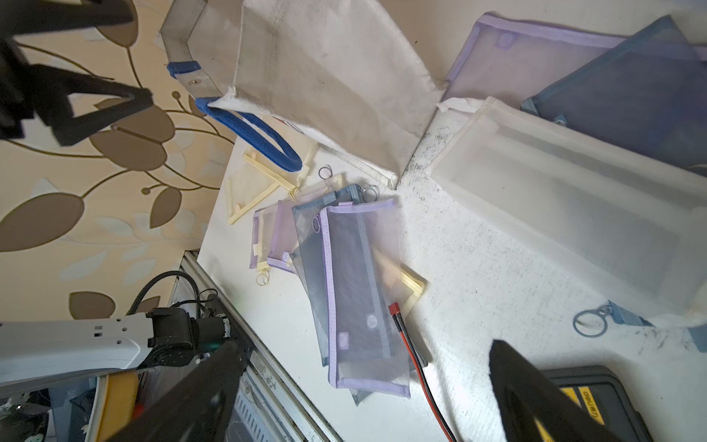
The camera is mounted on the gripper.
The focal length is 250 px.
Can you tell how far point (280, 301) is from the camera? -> It's roughly 46.8 centimeters from the lens.
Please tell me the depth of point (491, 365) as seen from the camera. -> Around 9.8 centimeters.
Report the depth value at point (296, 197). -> I'd estimate 47.7 centimeters.
